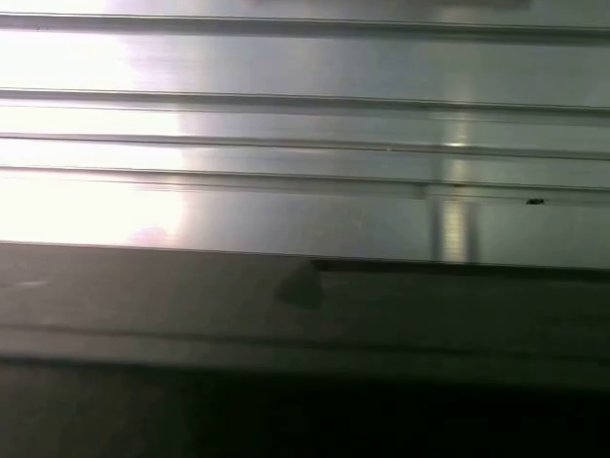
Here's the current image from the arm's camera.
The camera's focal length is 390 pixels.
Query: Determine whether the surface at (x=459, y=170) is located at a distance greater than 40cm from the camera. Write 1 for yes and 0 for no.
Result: 0
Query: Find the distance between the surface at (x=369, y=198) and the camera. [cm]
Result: about 20.4cm
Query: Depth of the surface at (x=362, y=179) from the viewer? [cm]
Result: about 20.3cm
